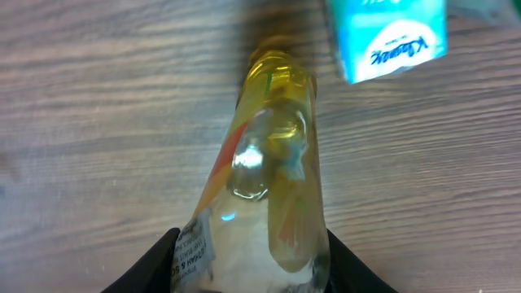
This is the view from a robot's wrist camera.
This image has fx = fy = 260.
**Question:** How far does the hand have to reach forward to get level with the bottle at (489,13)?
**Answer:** about 95 mm

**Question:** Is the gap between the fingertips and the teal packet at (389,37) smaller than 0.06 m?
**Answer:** no

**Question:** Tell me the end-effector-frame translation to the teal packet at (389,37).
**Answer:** right: 67 mm, up: 65 mm, forward: 74 mm

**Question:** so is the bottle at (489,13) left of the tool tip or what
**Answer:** no

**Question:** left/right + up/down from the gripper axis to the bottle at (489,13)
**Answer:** right: 130 mm, up: 77 mm

